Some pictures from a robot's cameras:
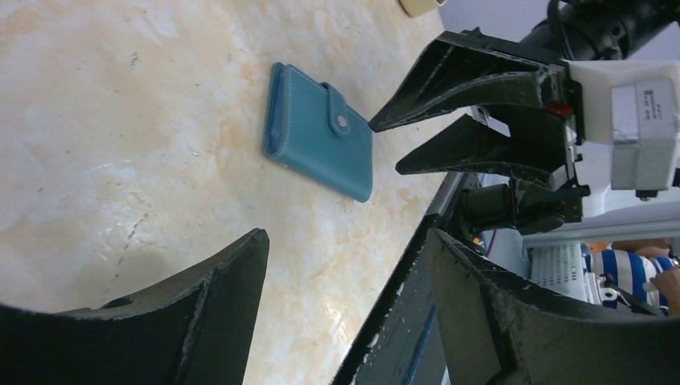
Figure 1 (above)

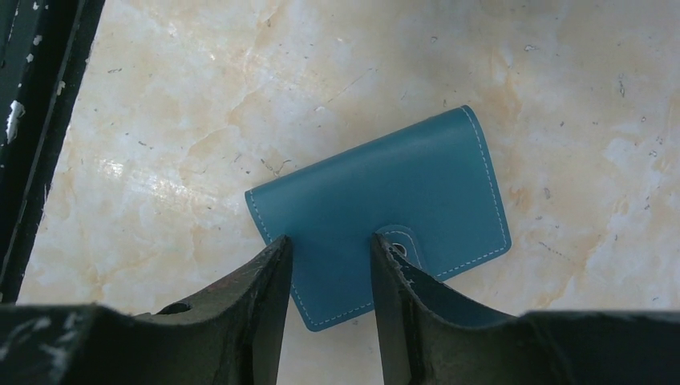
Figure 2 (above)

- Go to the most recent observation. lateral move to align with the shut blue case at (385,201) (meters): 0.024 to the right
